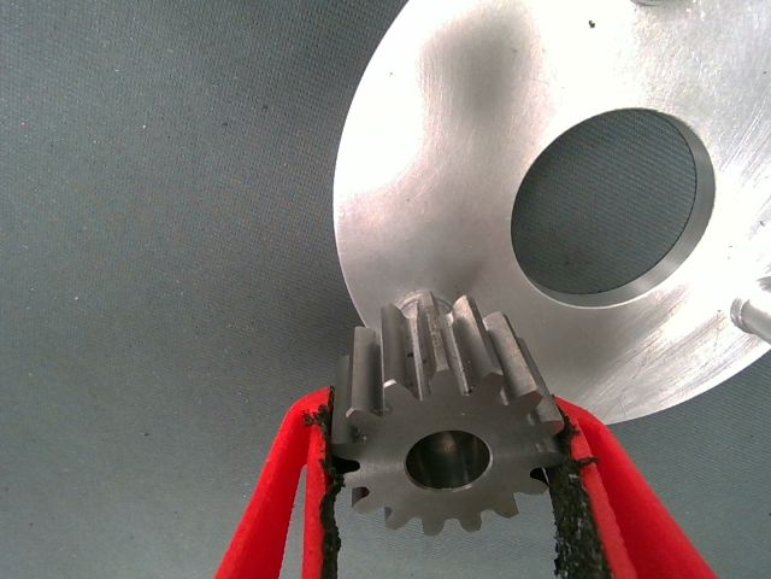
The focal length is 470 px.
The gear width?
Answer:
I'd estimate 0.036 m.
